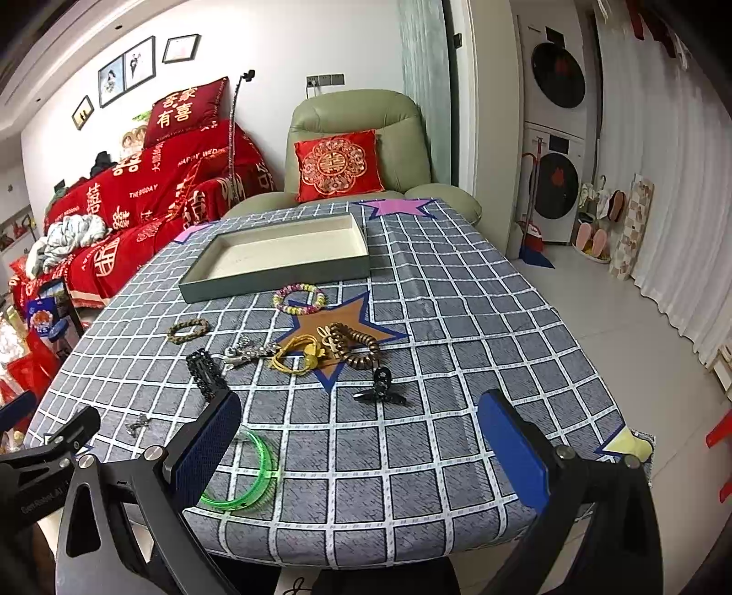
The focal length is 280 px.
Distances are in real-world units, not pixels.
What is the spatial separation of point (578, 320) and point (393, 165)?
4.089 ft

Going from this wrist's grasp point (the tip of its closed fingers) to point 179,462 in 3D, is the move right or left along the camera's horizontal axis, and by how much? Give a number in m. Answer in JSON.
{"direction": "left", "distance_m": 0.052}

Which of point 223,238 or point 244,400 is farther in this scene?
point 223,238

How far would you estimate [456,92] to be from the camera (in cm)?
109.9

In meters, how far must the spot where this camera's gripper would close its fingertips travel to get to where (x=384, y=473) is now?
0.100

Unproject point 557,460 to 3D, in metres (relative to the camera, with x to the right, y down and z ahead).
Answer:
(0.057, 0.042, 0.057)

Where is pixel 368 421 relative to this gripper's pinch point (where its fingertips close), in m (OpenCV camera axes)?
(0.008, 0.053, 0.091)

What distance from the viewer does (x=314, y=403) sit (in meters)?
0.237

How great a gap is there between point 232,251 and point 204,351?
301 mm

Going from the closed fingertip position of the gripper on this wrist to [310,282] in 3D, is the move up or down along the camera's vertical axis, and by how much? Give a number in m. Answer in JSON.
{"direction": "up", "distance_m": 0.080}

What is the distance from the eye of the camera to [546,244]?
1.816m

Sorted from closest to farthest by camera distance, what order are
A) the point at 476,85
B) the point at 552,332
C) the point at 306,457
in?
the point at 306,457 → the point at 552,332 → the point at 476,85

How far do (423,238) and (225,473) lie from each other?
481mm

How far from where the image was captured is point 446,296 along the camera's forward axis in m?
0.356

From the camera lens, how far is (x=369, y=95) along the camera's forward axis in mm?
1227

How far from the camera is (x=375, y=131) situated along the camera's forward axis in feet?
4.108

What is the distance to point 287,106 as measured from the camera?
1.536 m

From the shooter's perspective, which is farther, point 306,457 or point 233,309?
point 233,309

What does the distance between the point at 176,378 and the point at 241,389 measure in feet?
0.302

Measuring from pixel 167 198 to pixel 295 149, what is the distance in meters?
0.982

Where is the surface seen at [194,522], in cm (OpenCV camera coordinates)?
(-12.6, 16.1, 14.2)

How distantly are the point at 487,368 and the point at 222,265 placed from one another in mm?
460

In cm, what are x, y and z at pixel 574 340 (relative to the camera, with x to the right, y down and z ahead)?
(25.0, 3.2, 25.5)

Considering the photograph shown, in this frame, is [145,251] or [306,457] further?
[145,251]

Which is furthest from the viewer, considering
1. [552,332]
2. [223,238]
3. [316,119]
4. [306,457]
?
[316,119]

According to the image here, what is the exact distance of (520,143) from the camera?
1.090 m

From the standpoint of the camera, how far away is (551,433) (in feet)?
0.609
